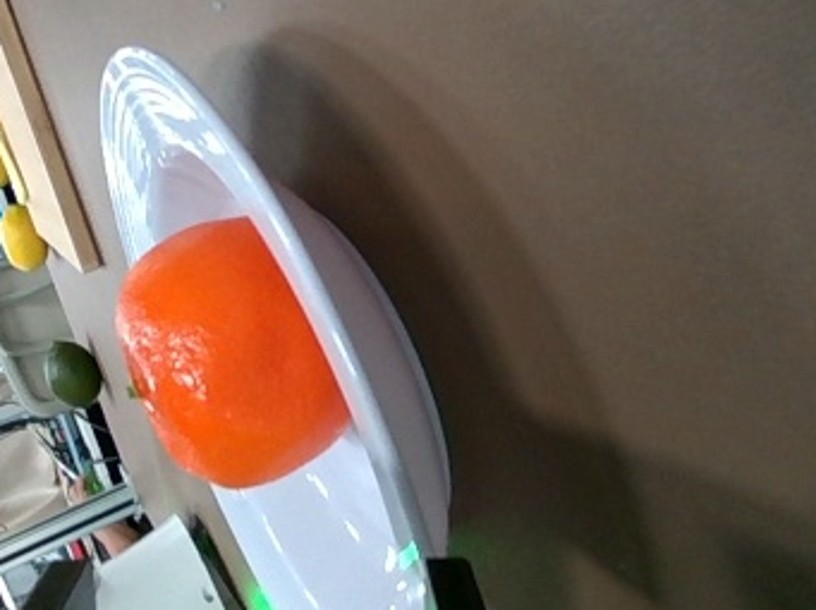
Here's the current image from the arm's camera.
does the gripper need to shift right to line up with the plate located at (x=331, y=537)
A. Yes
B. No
A
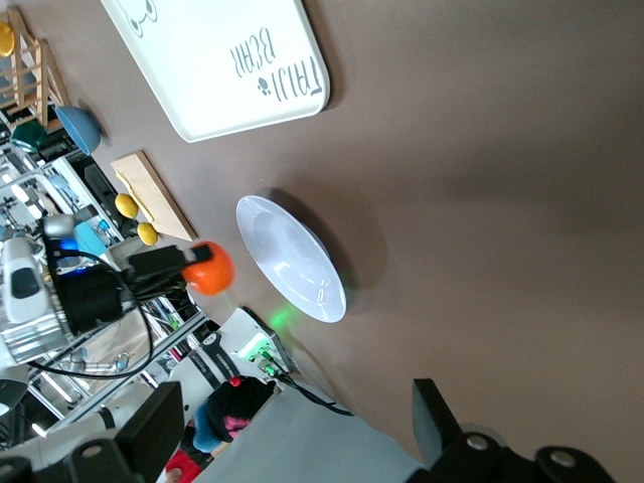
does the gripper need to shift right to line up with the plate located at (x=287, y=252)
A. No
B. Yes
A
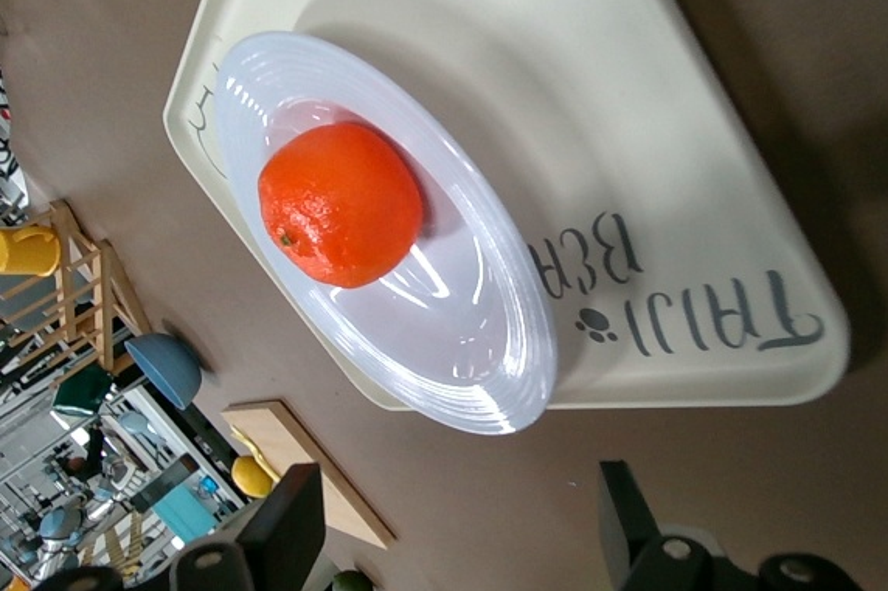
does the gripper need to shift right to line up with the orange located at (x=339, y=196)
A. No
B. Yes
A
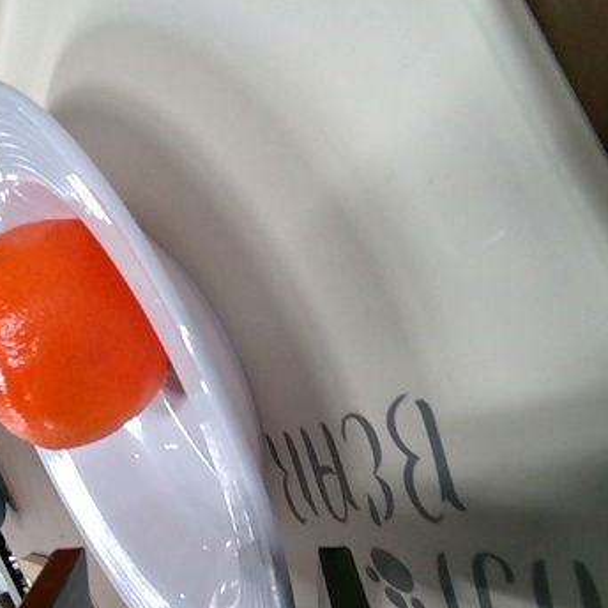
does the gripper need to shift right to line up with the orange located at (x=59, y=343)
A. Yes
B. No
B
